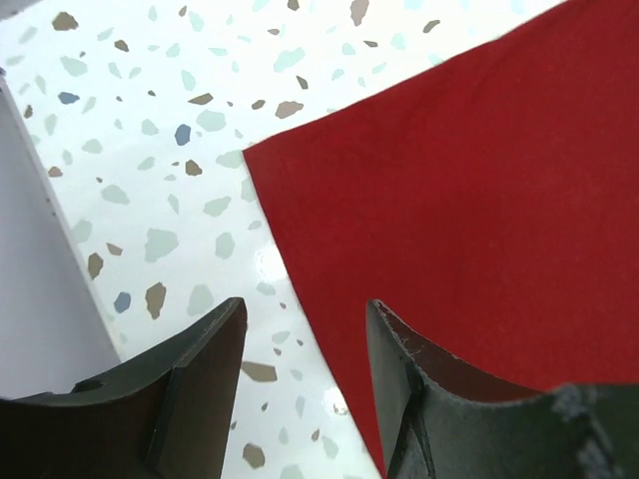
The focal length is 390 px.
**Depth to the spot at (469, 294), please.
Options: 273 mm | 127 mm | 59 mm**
273 mm

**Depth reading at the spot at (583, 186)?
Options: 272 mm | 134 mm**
272 mm

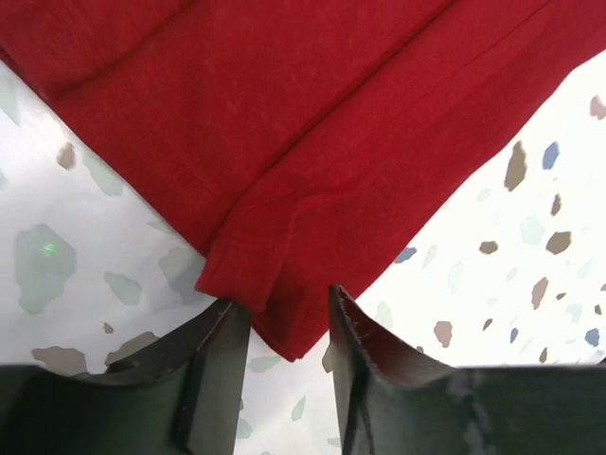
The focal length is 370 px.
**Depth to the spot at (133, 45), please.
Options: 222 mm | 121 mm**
121 mm

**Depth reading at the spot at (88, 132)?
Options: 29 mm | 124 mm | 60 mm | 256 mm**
124 mm

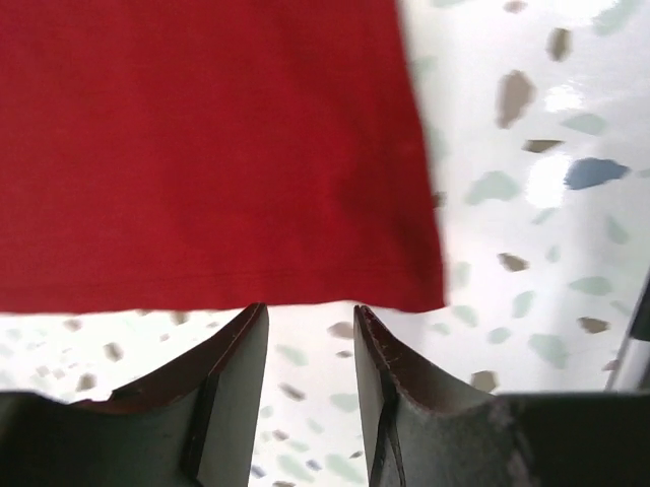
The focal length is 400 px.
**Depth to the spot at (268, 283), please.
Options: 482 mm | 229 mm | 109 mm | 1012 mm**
229 mm

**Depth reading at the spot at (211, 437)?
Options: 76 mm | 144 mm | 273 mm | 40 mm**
76 mm

